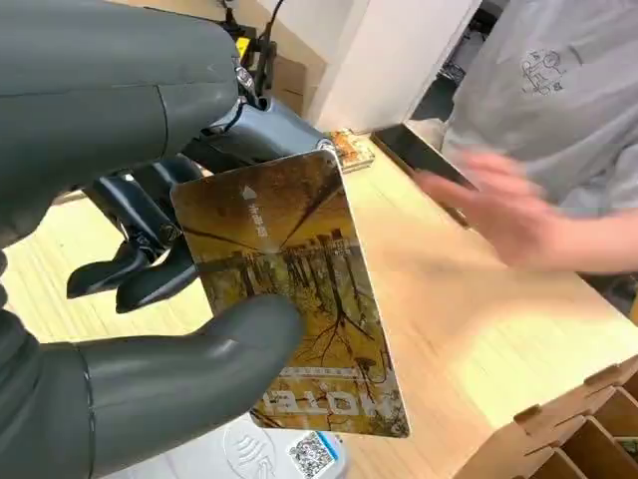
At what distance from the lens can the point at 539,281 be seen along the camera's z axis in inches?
19.69

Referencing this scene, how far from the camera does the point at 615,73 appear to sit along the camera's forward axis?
51.4cm

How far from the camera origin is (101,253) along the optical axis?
0.988 feet

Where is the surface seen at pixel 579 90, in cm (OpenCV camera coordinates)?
(31.4, -18.0, 53.9)

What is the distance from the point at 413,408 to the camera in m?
0.324

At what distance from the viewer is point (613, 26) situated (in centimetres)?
51.0

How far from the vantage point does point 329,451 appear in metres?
0.254

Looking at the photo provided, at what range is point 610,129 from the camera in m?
0.532

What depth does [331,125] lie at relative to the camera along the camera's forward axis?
47.9 cm

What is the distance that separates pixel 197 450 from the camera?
230 mm
